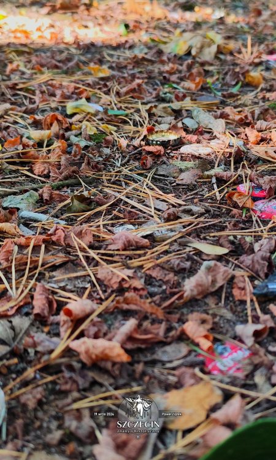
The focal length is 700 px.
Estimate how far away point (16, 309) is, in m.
0.366
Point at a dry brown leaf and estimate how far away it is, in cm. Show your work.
Pixel: (99, 351)
Opposite edges: (69, 345), (130, 357)
Size in pixels = sqrt((130 - 69)**2 + (357 - 345)**2) = 62 px
True size ~ 3.0 cm
Distance from the camera = focal length * true size / size in pixels = 700 * 3.0 / 62 = 33.9 cm
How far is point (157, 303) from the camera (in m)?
0.368
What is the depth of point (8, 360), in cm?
34.0
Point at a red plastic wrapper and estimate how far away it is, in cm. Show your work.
Pixel: (227, 359)
Opposite edges: (205, 365), (251, 352)
Size in pixels = sqrt((251 - 205)**2 + (365 - 352)**2) = 48 px
True size ~ 2.3 cm
Distance from the camera = focal length * true size / size in pixels = 700 * 2.3 / 48 = 33.5 cm
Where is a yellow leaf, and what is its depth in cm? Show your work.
Pixel: (191, 404)
Opposite edges: (165, 421), (218, 388)
Size in pixels = sqrt((218 - 165)**2 + (421 - 388)**2) = 62 px
True size ~ 2.8 cm
Distance from the camera = focal length * true size / size in pixels = 700 * 2.8 / 62 = 31.6 cm
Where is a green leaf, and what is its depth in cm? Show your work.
Pixel: (208, 248)
Opposite edges: (187, 243), (228, 251)
Size in pixels = sqrt((228 - 187)**2 + (251 - 243)**2) = 42 px
True size ~ 2.4 cm
Distance from the camera = focal length * true size / size in pixels = 700 * 2.4 / 42 = 40.0 cm
